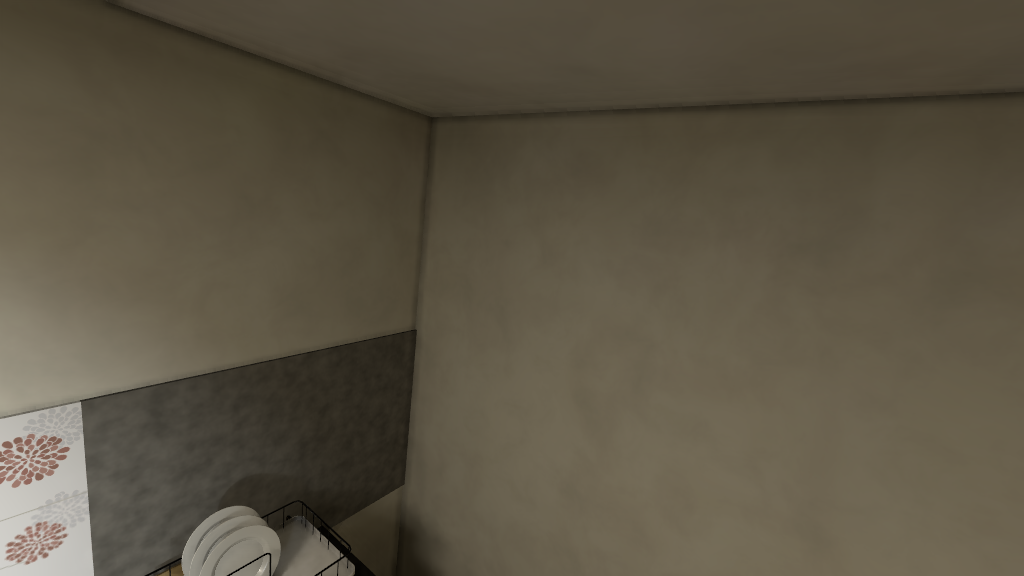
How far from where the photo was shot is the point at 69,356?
102.8cm

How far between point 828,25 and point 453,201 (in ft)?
4.41

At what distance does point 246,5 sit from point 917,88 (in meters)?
1.48

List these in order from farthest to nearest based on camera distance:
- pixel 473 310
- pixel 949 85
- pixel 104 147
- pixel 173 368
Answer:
1. pixel 473 310
2. pixel 173 368
3. pixel 104 147
4. pixel 949 85

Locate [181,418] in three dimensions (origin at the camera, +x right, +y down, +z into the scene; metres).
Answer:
(-1.008, 0.398, 1.244)

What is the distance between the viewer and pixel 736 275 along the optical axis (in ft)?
3.85

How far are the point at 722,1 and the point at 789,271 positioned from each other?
73.5 centimetres

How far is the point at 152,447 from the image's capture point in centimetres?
119.9

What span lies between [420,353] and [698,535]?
1324 millimetres

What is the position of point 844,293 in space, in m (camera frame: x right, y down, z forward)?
(0.846, 0.014, 1.038)

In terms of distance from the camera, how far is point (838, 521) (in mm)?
1083

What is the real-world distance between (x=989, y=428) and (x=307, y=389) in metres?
1.97

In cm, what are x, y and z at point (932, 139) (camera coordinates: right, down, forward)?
(95.5, -33.7, 92.7)

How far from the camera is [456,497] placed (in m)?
1.91

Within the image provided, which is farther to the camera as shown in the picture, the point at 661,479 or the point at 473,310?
the point at 473,310

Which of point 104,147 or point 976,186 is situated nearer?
point 976,186

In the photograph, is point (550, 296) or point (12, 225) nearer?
point (12, 225)

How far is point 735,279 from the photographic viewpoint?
3.860 feet

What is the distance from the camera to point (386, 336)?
6.009ft

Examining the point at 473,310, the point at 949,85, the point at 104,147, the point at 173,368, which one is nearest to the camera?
the point at 949,85

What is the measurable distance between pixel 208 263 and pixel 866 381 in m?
1.84

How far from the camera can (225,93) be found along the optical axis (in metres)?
1.18

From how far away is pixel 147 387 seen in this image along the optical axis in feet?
3.81
